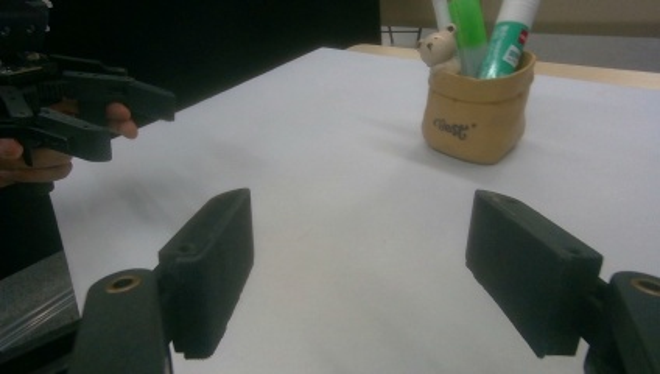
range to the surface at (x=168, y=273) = 6.5 centimetres.
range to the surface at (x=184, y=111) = 51.2 centimetres.
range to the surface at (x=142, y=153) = 42.5 centimetres.
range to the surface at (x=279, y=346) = 19.2 centimetres.
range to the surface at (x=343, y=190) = 29.3 centimetres.
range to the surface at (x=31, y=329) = 107.1 centimetres.
